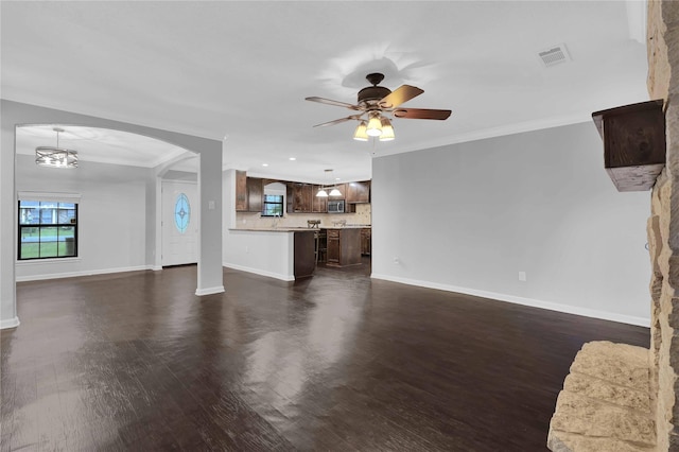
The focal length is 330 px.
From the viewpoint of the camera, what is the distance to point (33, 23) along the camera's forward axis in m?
2.26

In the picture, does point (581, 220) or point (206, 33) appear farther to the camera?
point (581, 220)

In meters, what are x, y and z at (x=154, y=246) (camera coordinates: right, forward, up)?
(-4.28, 7.57, -0.48)

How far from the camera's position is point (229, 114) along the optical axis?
4113mm

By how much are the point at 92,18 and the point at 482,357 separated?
386 cm

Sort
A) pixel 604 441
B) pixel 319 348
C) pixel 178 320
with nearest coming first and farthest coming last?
pixel 604 441, pixel 319 348, pixel 178 320

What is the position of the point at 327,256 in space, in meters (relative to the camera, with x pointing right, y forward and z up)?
(-0.32, 8.55, -0.79)

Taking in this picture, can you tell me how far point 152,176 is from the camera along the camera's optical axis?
24.9ft

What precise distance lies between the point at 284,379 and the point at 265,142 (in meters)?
4.19

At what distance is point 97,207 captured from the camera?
6.91m

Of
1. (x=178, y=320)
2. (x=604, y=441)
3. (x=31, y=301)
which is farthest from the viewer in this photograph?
(x=31, y=301)

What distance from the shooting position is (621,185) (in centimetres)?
122

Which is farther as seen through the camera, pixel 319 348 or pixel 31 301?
pixel 31 301

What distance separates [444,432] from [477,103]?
3.35 meters

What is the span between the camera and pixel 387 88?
10.1 ft

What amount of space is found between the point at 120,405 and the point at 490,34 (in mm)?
3541

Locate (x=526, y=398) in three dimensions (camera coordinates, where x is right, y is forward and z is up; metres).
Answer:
(1.22, 2.13, -1.12)

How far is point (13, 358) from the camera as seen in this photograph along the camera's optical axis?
2725 millimetres

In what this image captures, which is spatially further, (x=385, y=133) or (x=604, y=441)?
(x=385, y=133)

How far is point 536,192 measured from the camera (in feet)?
14.3

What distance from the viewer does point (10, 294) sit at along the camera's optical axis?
3510 millimetres

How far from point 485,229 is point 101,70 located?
16.1 feet

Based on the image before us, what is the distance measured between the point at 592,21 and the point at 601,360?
220 centimetres
